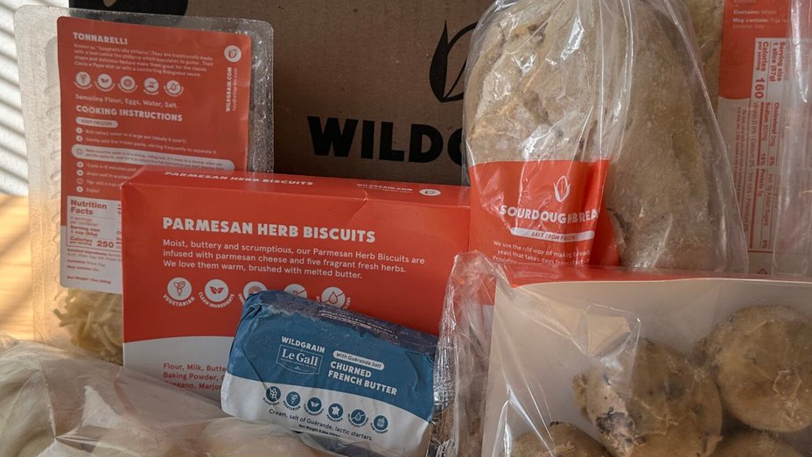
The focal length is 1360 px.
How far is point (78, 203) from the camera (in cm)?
77.3
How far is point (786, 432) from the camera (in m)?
0.606
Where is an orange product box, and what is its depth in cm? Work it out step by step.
Location: (274, 250)
Opposite edges: (122, 281), (467, 228)
Span in pixels = √((467 − 122)² + (281 − 228)²) = 349 px
True span ≈ 18.5 cm
Distance = focal length × true span / span in pixels = 1360 × 18.5 / 349 = 72.1 cm
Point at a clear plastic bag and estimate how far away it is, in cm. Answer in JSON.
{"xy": [712, 422], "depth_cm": 60.4}
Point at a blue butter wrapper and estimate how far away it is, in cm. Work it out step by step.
Location: (332, 373)
Opposite edges: (234, 342), (430, 407)
Span in pixels = √((430 − 234)² + (407 − 342)²) = 206 px
True span ≈ 10.4 cm
Distance = focal length × true span / span in pixels = 1360 × 10.4 / 206 = 68.7 cm
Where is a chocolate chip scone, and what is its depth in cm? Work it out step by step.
Location: (653, 411)
Opposite edges: (589, 370), (713, 450)
Span in pixels = √((713 − 589)² + (450 − 370)²) = 148 px
True span ≈ 6.6 cm
Distance = focal length × true span / span in pixels = 1360 × 6.6 / 148 = 60.6 cm
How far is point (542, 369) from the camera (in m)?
0.627
